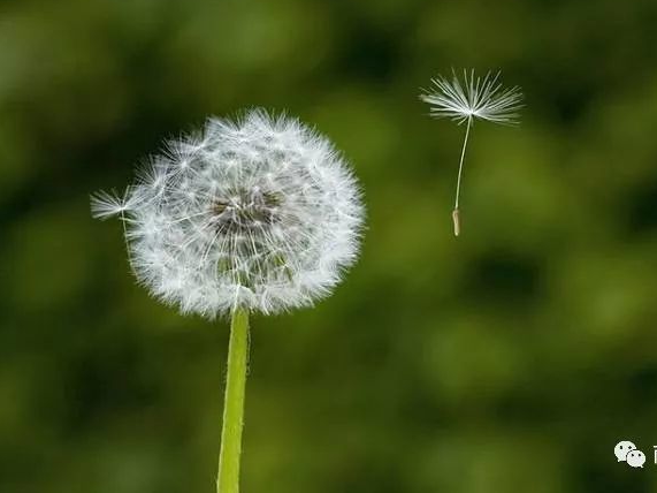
Query: Okay, how far behind the white dandelion puff at x=242, y=218 does the floating dandelion seed at x=471, y=108 sit?
Result: approximately 1.8 inches
Query: How distant is the floating dandelion seed at x=471, y=108 from the white dandelion puff at x=242, y=218?
Result: approximately 2.3 inches
Query: what is distance of point x=279, y=194 to the camera
Result: approximately 10.1 inches
Query: Tell me the distance from the camera to point x=285, y=180.
Result: approximately 10.1 inches
Query: Camera distance of point x=147, y=234?
Result: approximately 10.4 inches
Query: Say the depth of point x=111, y=169.
Result: approximately 17.1 inches
Query: Distance from point x=279, y=194 to point x=111, y=169?
Result: approximately 7.3 inches
